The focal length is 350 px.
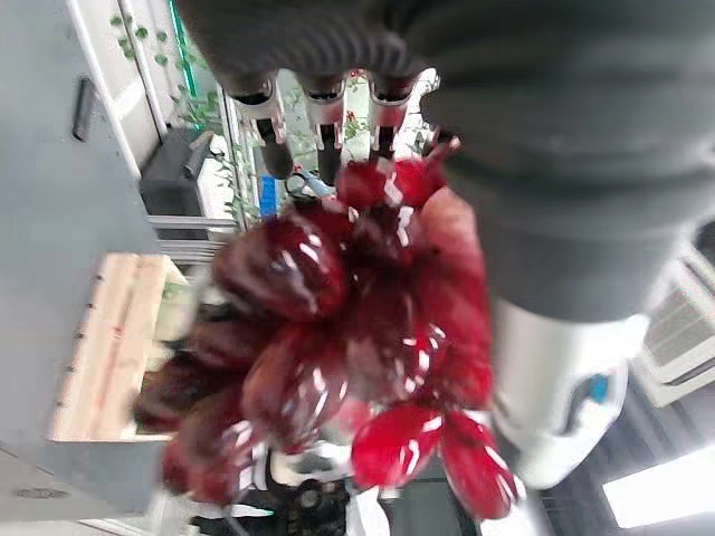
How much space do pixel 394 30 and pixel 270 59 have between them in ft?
0.123

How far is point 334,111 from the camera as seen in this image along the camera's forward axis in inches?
6.58

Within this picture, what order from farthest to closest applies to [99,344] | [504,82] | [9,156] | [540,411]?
[99,344], [9,156], [540,411], [504,82]

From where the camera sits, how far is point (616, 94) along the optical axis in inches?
1.78

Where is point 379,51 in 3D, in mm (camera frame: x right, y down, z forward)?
(4, -60, 89)

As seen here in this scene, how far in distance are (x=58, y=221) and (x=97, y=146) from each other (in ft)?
0.717

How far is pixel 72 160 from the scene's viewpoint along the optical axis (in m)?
0.620

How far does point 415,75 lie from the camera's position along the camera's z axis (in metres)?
0.127

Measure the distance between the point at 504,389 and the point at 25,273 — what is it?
0.672 metres

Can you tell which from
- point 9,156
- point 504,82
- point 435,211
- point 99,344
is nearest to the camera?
point 504,82

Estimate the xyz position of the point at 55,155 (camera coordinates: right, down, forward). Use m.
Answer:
(-0.510, -0.217, 0.573)

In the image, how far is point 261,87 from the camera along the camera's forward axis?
126 millimetres

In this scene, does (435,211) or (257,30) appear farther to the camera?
(435,211)

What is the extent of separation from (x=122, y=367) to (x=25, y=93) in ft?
1.473

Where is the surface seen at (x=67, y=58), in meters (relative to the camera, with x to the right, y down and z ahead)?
(-0.525, -0.404, 0.609)

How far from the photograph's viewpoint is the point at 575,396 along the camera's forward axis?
0.244ft

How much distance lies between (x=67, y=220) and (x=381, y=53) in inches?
28.66

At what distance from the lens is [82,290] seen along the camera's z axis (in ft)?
2.091

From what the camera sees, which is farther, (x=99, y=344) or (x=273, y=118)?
(x=99, y=344)

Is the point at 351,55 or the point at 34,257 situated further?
the point at 34,257

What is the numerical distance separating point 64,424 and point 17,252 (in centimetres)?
28.5

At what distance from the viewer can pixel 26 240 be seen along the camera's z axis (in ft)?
1.660

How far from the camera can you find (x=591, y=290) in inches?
2.39
